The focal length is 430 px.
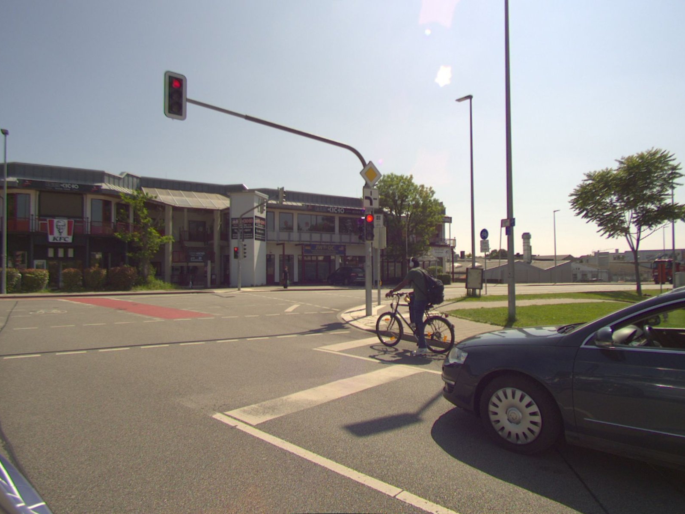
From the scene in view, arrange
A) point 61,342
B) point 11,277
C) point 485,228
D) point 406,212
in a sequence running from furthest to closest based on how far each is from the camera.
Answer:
point 406,212 → point 11,277 → point 485,228 → point 61,342

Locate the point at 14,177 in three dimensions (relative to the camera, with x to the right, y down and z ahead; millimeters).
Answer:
(-22895, -5416, 29692)

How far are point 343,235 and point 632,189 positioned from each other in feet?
79.4

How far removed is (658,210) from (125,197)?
35044mm

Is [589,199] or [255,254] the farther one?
[255,254]

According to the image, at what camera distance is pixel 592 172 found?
2779cm

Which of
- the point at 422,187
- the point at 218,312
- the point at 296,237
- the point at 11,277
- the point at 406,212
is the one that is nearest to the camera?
the point at 218,312

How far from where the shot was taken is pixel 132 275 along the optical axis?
28.4m

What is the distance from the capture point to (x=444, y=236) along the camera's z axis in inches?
2073

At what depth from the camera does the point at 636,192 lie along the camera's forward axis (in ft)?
84.5

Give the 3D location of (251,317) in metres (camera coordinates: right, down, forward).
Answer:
(-2.75, 1.77, 12.89)

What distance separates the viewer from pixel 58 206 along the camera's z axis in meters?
31.1

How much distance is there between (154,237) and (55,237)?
6.58 m

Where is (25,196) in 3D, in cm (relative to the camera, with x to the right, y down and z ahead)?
(-2393, -440, 3205)

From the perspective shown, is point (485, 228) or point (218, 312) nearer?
point (218, 312)

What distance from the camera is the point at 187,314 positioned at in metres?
13.7

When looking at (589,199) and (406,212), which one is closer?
(589,199)

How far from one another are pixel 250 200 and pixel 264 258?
16.8 feet

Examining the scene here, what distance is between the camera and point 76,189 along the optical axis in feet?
101

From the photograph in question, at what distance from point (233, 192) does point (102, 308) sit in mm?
26703

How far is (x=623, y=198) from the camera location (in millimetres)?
28584

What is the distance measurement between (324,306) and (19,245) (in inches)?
1013

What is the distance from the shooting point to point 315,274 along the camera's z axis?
42677mm
